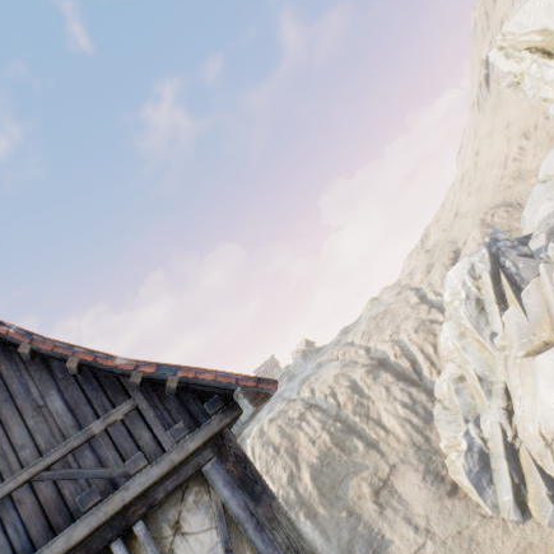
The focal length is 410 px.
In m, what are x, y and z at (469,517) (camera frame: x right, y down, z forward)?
(10.04, 12.75, 23.49)

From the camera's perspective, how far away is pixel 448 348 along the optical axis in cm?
3276

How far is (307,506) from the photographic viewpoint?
31.2 metres

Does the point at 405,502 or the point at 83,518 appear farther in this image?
the point at 405,502

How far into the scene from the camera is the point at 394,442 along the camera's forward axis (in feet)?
105

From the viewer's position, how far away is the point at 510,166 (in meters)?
51.4

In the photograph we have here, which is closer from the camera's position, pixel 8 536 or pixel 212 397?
pixel 8 536

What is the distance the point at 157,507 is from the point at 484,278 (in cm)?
2930

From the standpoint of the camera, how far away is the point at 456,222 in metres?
61.1

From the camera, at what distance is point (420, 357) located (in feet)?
123

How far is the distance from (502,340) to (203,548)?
27312mm

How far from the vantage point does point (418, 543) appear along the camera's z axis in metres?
24.3

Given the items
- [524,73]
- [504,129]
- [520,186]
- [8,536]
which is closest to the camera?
[8,536]

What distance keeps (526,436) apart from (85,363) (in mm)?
25601

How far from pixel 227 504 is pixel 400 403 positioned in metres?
33.5

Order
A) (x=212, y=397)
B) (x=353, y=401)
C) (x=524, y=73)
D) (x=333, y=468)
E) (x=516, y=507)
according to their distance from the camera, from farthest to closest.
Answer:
(x=353, y=401) → (x=333, y=468) → (x=524, y=73) → (x=516, y=507) → (x=212, y=397)

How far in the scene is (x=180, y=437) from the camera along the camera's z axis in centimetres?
357

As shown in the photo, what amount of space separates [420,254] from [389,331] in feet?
106

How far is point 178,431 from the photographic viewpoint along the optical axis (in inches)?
142

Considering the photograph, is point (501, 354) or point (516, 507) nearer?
point (516, 507)

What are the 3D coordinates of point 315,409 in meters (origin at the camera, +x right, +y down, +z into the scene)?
(3.55, 13.23, 42.26)

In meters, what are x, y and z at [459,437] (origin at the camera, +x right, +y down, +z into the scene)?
(11.18, 9.97, 27.35)

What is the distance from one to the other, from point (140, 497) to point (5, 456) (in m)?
1.15
